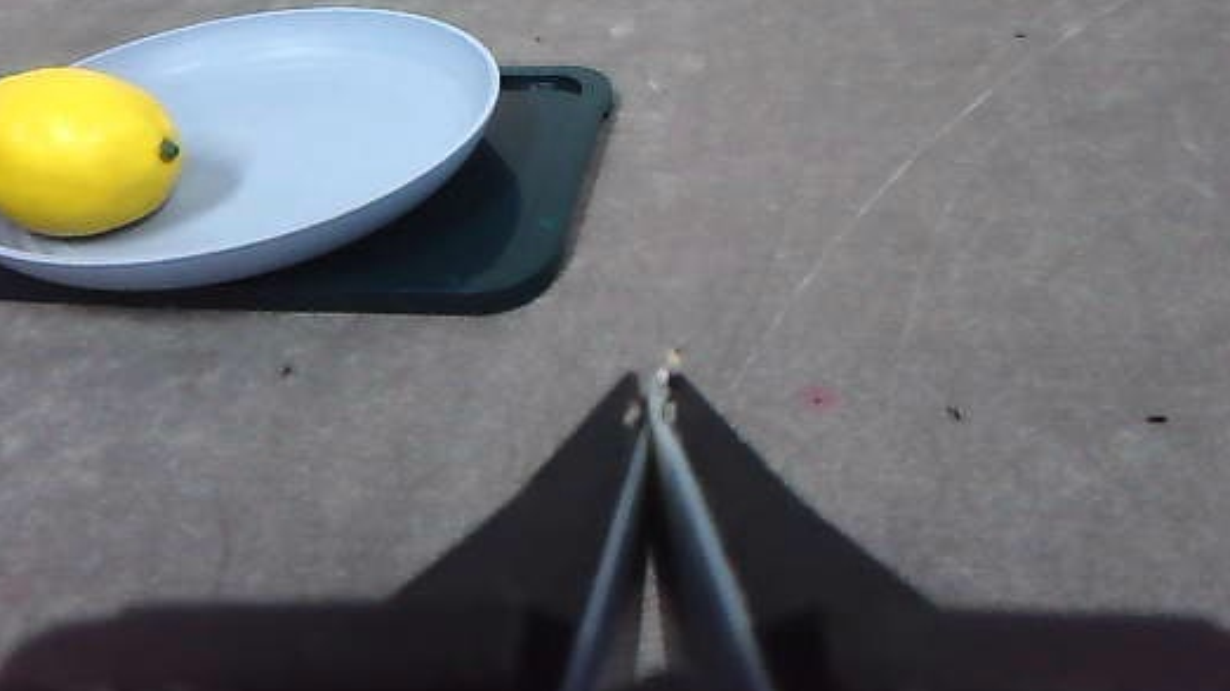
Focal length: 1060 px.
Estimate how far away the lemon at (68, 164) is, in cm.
36.0
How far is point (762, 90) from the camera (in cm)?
46.0
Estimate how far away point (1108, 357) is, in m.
0.31
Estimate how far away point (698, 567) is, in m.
0.09
